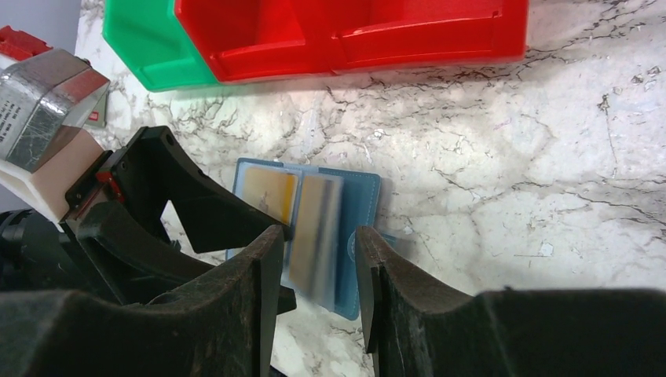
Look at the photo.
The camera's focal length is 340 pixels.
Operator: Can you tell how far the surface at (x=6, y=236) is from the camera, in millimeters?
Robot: 177 mm
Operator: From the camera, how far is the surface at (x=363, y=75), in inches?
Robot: 10.2 in
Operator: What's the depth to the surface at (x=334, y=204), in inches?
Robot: 9.8 in
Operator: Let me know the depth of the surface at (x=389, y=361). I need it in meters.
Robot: 0.077 m
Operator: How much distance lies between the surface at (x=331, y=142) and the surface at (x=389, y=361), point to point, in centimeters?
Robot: 21.1 cm
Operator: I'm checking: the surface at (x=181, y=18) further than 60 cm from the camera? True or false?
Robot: False
